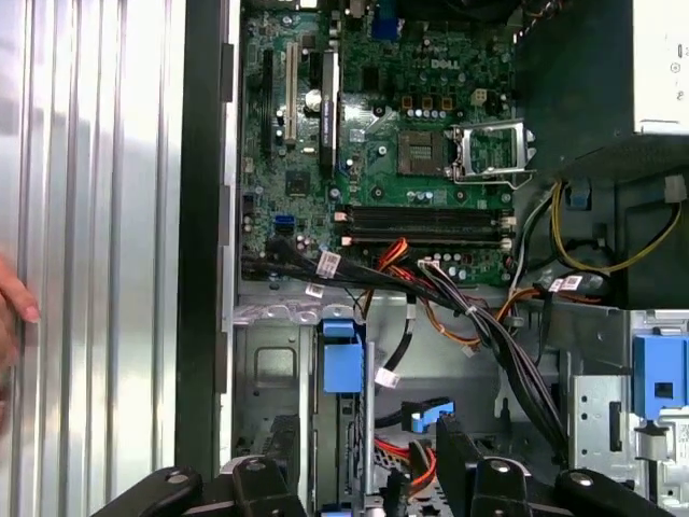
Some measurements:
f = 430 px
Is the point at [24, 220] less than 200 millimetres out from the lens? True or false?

False

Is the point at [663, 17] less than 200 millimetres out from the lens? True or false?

False

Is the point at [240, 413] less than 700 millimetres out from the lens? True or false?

True

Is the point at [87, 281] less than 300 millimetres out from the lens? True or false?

False

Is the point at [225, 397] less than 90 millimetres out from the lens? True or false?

False

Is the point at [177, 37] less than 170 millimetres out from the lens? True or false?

False

